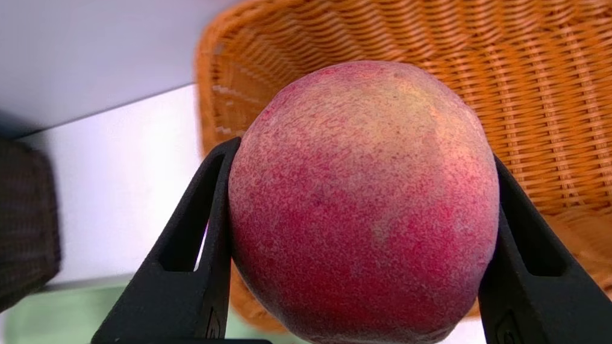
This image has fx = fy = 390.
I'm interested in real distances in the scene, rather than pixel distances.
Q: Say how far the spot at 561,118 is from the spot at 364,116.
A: approximately 0.220m
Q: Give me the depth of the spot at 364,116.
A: approximately 0.085m
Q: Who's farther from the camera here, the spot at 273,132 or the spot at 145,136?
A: the spot at 145,136
